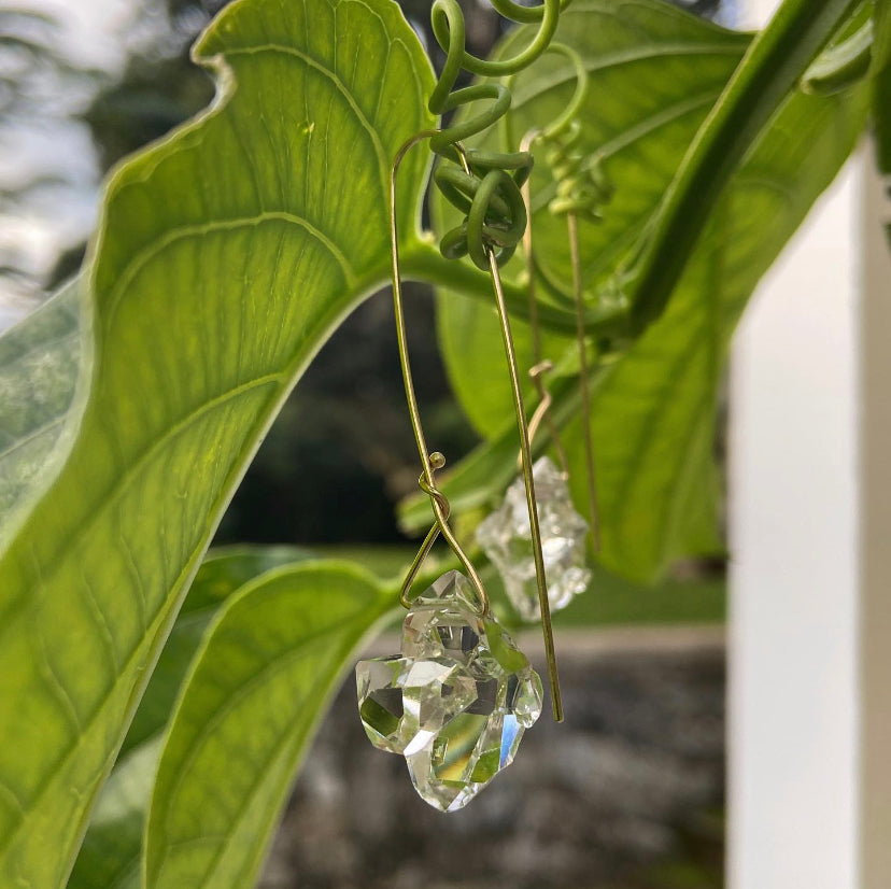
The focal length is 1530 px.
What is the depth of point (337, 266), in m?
0.112
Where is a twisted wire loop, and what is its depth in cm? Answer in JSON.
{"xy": [414, 414], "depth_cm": 10.4}
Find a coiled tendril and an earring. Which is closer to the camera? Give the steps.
Coiled tendril: pixel (571, 161), depth ≈ 14.7 cm
Earring: pixel (453, 628), depth ≈ 10.1 cm
Comparison: 10.1 < 14.7
Closer to the camera: earring
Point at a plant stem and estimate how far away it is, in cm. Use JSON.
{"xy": [514, 295], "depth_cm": 13.5}
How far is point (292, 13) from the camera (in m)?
0.100
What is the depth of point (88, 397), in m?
0.089
